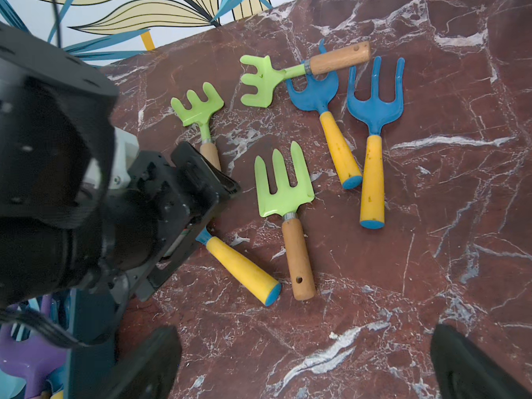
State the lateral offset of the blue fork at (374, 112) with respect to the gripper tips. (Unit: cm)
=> right by 8.8 cm
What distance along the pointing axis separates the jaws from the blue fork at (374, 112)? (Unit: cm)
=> roughly 27.9 cm
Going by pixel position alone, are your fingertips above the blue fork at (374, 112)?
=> no
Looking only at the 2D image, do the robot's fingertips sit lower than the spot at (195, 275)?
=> yes
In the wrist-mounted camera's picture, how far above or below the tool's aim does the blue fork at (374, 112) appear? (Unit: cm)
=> up by 1.5 cm
